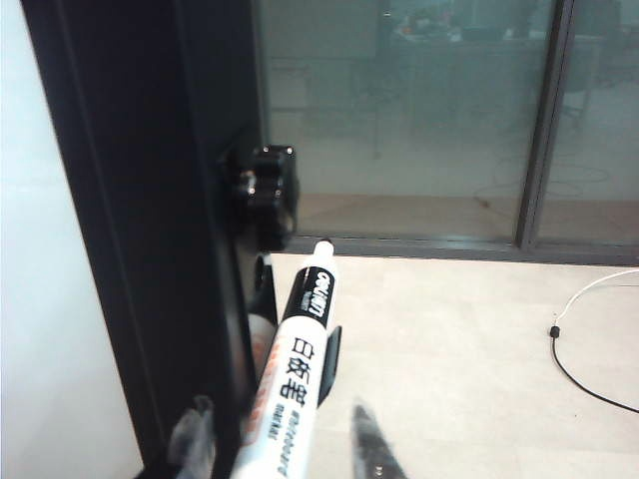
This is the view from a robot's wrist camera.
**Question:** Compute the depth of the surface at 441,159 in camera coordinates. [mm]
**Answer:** roughly 1825 mm

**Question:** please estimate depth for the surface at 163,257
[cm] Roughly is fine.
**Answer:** roughly 8 cm

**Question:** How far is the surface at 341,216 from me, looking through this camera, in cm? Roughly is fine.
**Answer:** roughly 197 cm

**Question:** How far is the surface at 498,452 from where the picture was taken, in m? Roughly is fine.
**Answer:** roughly 1.11 m

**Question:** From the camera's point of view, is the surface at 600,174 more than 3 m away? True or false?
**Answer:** false

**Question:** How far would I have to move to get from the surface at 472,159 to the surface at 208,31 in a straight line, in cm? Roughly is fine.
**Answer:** roughly 187 cm

